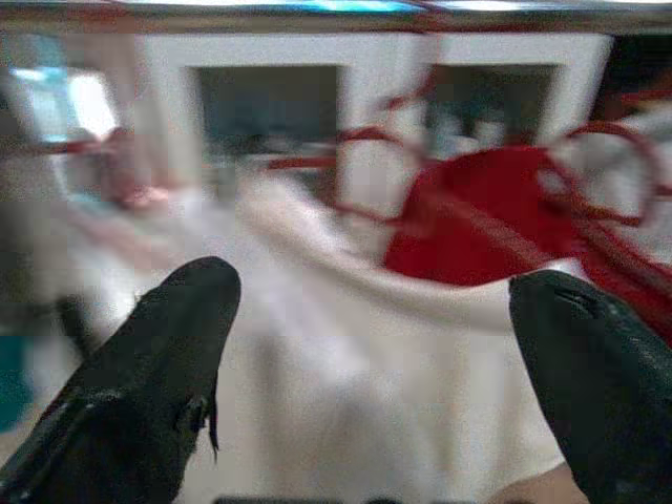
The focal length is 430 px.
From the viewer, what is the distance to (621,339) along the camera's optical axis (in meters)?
0.069

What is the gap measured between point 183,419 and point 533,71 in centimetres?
90.1

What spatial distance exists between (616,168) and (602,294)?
1.338 feet

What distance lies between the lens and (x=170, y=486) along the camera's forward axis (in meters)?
0.068

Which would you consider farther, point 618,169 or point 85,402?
point 618,169

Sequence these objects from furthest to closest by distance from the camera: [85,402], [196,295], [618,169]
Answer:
[618,169], [196,295], [85,402]

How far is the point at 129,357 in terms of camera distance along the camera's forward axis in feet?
0.208

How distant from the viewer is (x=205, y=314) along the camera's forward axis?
81 millimetres

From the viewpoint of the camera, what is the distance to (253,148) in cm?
89.8

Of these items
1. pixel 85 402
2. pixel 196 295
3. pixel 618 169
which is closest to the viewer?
pixel 85 402

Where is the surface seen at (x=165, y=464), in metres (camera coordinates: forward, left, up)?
(0.067, 0.027, -0.033)

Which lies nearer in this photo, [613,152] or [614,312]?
[614,312]

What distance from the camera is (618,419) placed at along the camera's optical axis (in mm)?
66

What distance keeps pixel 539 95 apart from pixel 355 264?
729 mm

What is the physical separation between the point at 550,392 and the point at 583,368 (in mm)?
14

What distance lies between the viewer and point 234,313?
0.333 ft

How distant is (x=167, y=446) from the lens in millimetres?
67

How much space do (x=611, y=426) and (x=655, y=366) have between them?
0.040ft

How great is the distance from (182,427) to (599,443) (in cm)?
6.9

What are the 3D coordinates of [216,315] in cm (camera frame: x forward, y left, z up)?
(8.7, 2.5, -1.2)

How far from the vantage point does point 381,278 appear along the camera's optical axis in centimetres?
27.3

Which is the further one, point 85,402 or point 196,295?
point 196,295

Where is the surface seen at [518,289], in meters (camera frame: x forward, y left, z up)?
(0.099, -0.042, -0.008)
